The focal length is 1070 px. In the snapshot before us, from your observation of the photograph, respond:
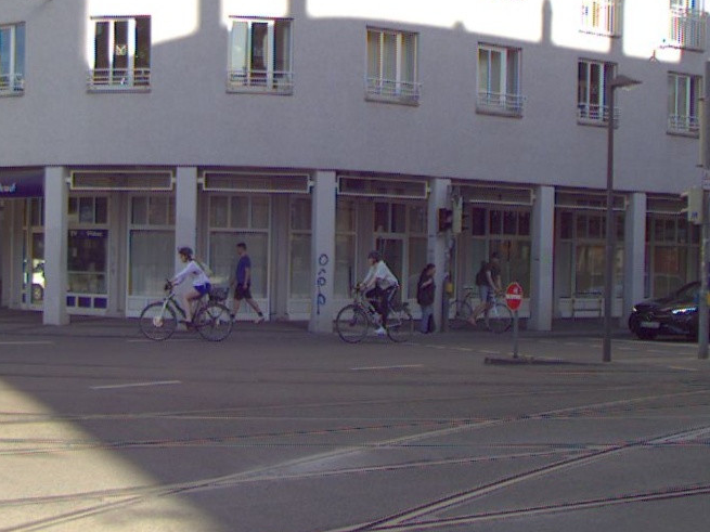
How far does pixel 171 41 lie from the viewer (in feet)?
74.3

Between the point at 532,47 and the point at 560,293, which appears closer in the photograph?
the point at 532,47

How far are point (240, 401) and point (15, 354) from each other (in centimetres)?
472

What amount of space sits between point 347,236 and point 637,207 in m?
8.95

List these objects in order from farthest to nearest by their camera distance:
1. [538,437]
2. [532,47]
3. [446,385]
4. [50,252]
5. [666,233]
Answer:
[666,233], [532,47], [50,252], [446,385], [538,437]

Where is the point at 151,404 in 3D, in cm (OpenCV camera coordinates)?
(-166, 108, 851)

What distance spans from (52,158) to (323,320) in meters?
6.88

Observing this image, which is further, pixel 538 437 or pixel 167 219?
pixel 167 219

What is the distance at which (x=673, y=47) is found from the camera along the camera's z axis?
29565 millimetres

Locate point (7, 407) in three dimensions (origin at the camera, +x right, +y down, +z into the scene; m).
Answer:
(-2.65, 1.04, 7.90)

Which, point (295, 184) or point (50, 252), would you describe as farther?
point (295, 184)

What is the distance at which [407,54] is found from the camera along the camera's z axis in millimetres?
24880

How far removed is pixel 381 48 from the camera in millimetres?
24590

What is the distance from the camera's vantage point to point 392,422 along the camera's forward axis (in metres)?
8.28

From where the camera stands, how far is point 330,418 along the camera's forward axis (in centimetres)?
832

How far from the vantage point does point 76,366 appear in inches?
457

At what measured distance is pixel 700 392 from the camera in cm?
1163

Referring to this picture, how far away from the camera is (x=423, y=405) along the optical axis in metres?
9.46

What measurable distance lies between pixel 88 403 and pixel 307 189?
1848 cm

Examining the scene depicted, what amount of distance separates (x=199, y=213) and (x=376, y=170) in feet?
14.8

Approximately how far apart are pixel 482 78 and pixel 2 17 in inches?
447

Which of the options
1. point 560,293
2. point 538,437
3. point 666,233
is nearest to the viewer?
point 538,437

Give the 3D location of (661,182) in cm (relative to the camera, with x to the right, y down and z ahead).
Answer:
(805, -214, 2945)
